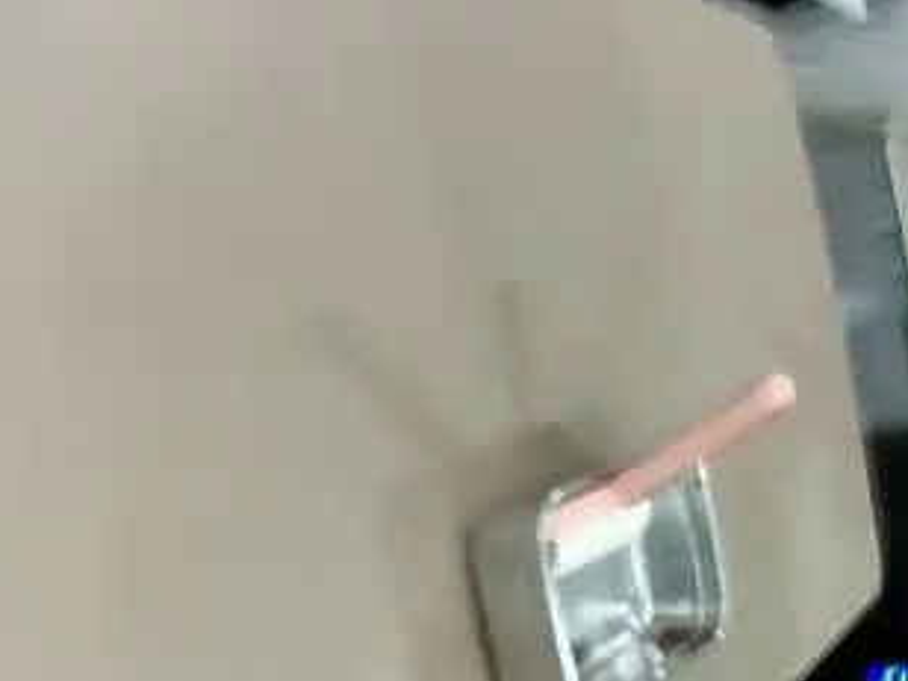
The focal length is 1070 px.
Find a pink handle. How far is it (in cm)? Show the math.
Position in the image: (770, 396)
Endpoints: (547, 535), (793, 384)
Size in pixels = √((793 - 547)² + (535 - 384)²) = 289 px
Actual size ≈ 14.0 cm
Distance from the camera = focal length · actual size / size in pixels = 1070 · 14.0 / 289 = 51.8 cm
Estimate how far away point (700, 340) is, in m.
0.773
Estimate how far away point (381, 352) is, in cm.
51.0
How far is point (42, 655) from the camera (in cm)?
35.9
